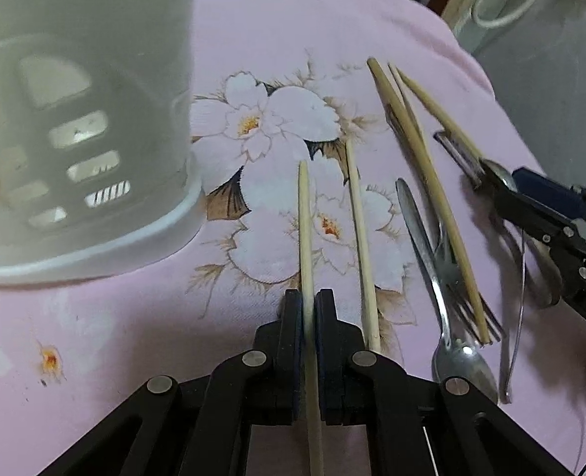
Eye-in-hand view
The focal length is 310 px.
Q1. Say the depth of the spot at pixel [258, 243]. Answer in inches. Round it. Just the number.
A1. 5

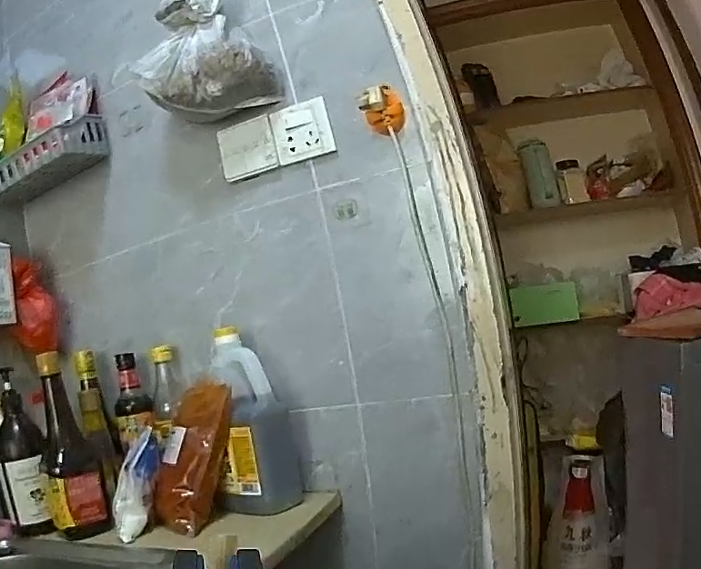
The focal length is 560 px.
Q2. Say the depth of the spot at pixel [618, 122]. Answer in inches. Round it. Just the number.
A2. 74

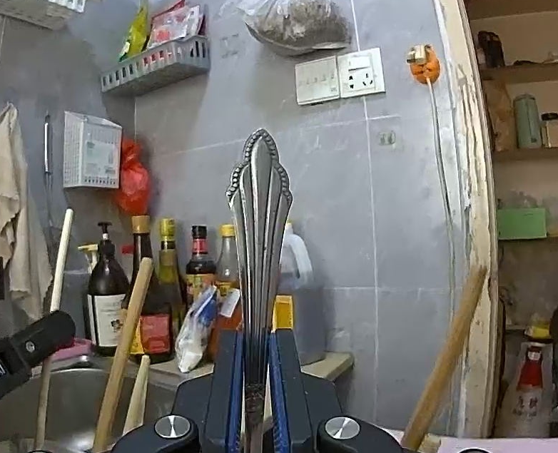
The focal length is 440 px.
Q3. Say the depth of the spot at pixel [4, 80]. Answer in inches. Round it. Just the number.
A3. 28

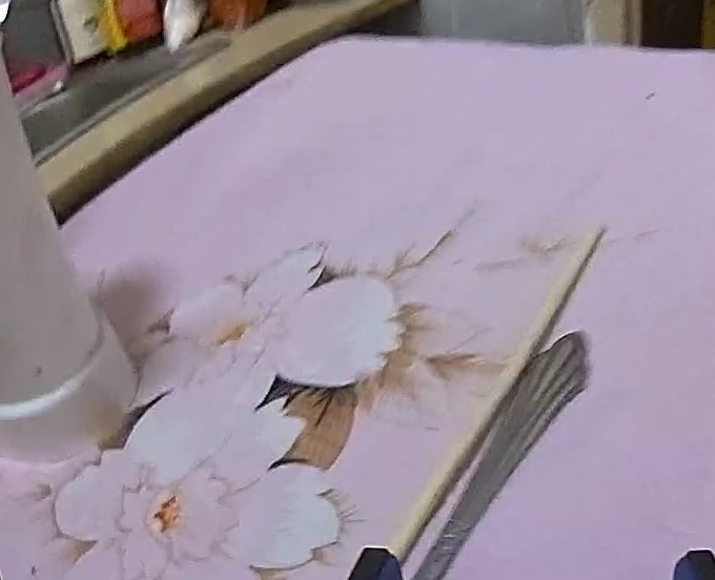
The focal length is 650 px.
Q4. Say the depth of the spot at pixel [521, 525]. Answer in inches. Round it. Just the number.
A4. 5

